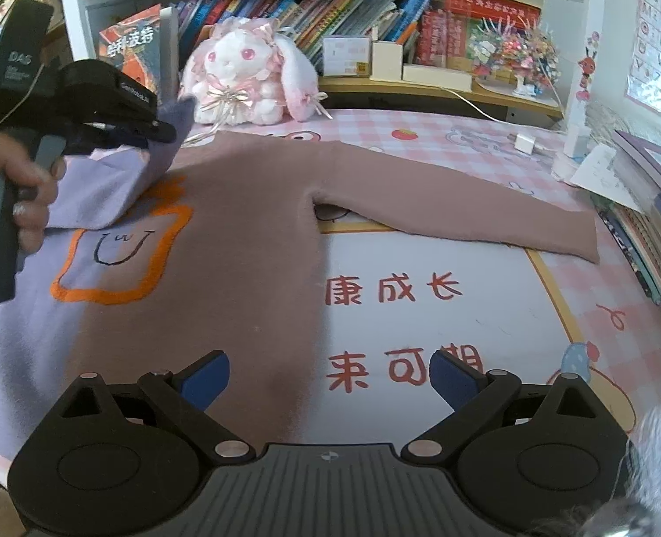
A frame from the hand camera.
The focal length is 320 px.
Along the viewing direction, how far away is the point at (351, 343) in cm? 20.0 cm.
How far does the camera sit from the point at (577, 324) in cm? 19.9 cm.
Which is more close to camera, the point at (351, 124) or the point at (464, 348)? The point at (464, 348).
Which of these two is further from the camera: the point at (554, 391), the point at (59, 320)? The point at (59, 320).
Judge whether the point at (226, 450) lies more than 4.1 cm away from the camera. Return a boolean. True
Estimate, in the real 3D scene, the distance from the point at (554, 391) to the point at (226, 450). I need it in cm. 8.1 cm.
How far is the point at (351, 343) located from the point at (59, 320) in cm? 23.8 cm.
